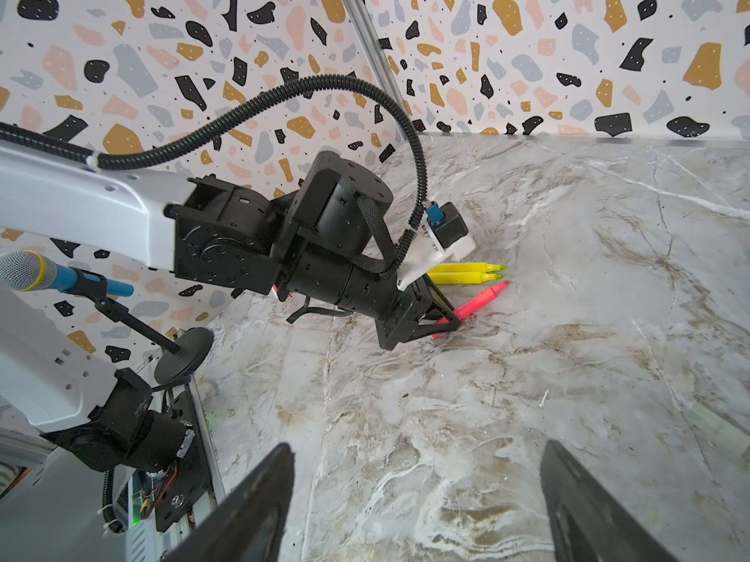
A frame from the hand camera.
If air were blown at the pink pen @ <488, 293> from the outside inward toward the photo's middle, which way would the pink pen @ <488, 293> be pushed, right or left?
left
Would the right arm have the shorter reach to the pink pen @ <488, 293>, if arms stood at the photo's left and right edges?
yes
